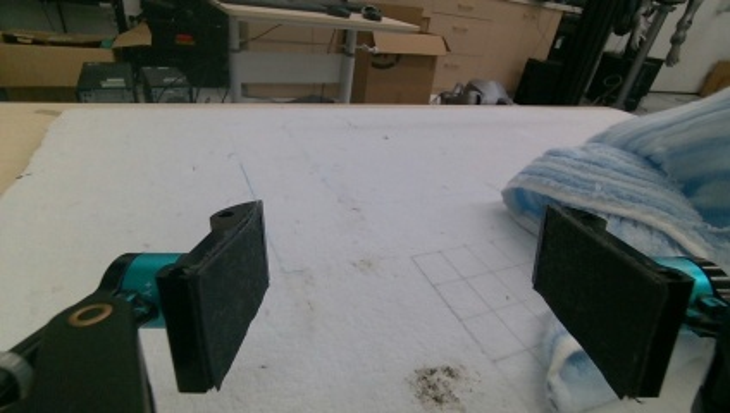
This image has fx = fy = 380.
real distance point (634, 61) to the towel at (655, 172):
3.57 m
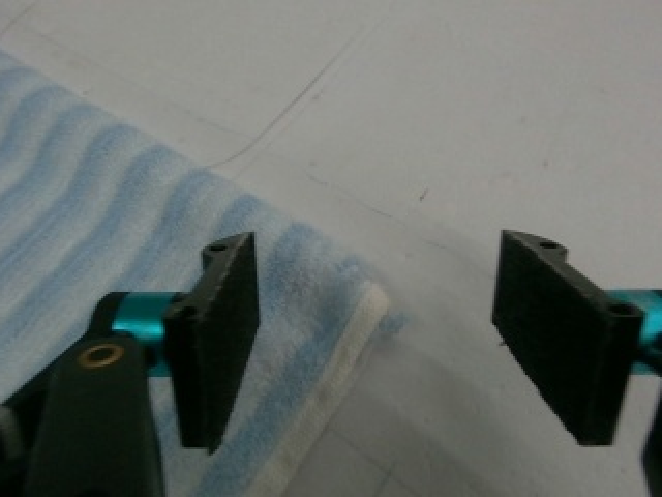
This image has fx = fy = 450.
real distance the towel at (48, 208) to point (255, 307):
0.10 m
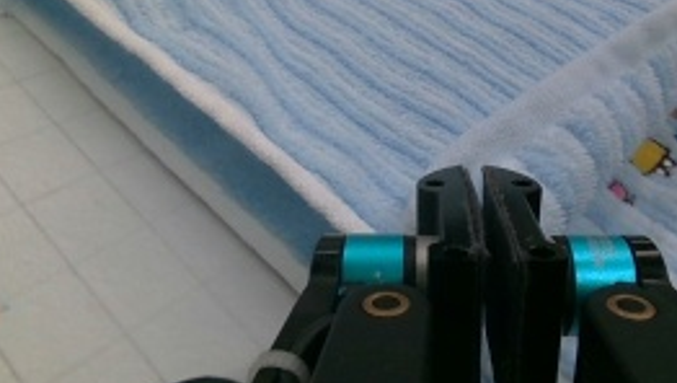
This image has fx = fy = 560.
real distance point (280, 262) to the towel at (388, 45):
0.11 m
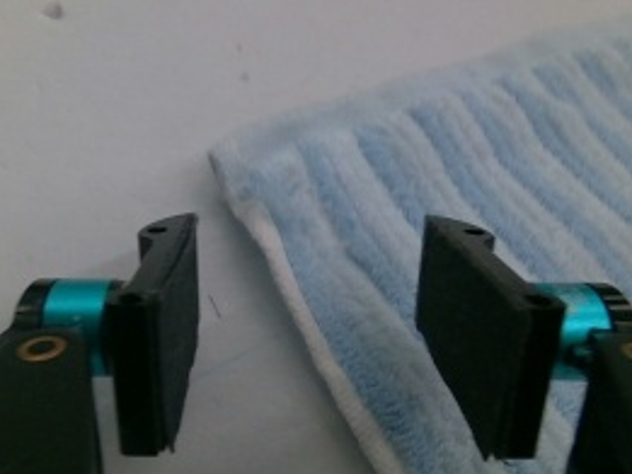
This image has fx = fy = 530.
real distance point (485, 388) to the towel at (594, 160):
0.12 m
